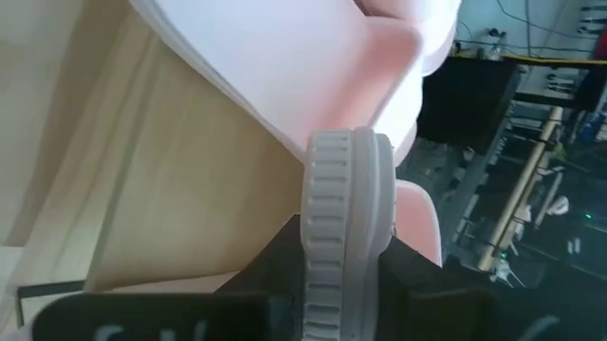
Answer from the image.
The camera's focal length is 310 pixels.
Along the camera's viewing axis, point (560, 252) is 251 centimetres out.
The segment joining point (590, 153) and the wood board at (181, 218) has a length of 330 centimetres.
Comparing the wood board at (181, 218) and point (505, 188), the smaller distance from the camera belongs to the wood board at (181, 218).
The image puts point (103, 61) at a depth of 25 centimetres.
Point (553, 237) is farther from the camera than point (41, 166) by 230 centimetres.
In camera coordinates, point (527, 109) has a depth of 256 centimetres.
